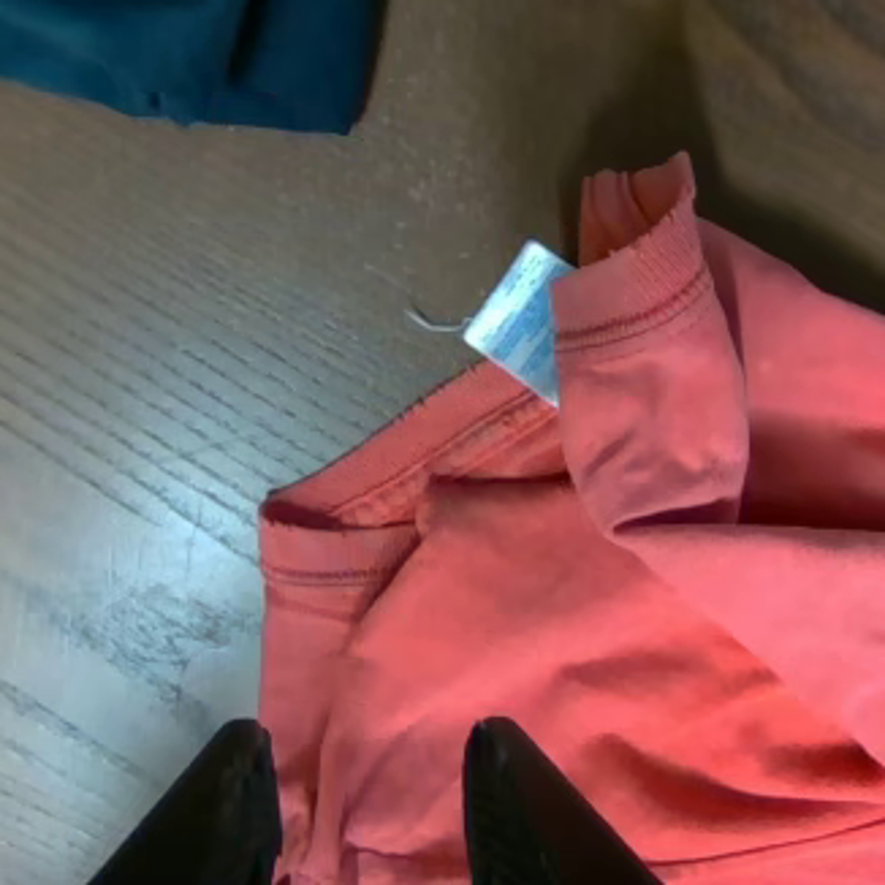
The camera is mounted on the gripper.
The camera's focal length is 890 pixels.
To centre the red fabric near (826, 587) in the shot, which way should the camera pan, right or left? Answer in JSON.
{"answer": "right"}

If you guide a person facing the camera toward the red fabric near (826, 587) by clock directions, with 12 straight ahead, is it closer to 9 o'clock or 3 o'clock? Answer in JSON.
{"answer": "9 o'clock"}

